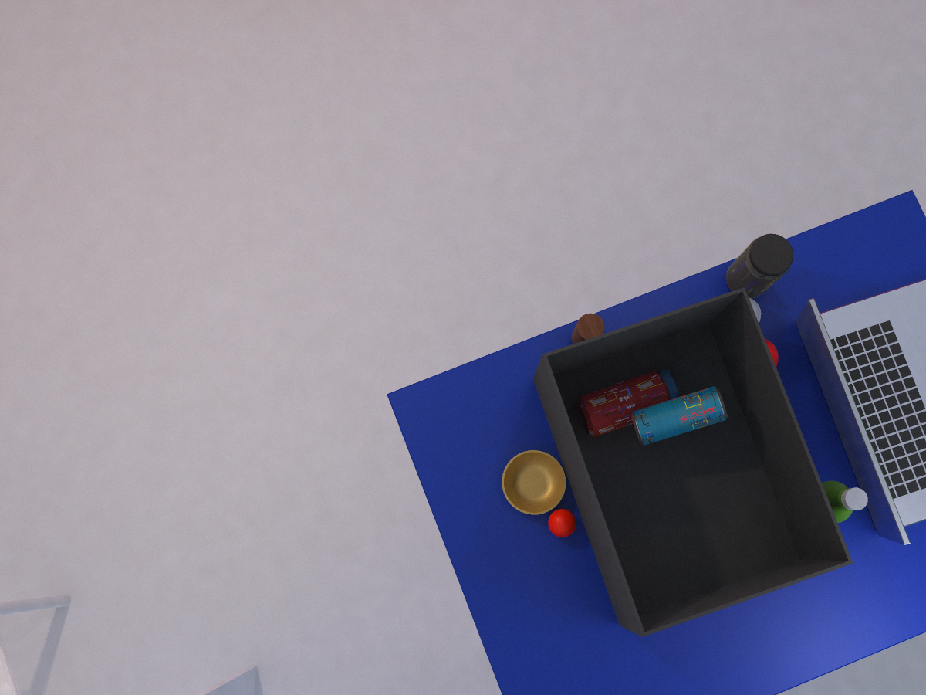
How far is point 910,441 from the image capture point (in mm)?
1671

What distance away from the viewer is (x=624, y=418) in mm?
1631

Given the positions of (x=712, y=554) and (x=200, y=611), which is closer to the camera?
(x=712, y=554)

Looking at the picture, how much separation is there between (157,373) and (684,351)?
55.33 inches

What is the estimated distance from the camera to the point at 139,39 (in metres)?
2.751

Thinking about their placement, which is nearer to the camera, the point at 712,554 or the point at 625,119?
the point at 712,554

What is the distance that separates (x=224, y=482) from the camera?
100.09 inches

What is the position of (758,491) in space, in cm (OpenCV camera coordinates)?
(46.0, 22.4, 166.7)

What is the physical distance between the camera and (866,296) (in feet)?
5.665

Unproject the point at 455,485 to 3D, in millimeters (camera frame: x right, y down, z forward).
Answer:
(-11, 215, 1673)

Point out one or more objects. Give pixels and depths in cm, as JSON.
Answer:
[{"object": "laptop", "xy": [881, 394], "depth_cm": 168.4}, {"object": "jar", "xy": [623, 401], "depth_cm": 162.6}]

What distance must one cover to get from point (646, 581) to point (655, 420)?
0.257 metres

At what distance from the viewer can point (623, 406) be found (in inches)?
64.00

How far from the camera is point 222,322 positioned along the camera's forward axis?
261.4cm

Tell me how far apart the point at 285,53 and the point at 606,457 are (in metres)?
1.563

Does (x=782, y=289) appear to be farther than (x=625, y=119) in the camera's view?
No

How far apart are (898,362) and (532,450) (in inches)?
23.53

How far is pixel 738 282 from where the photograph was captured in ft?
5.482
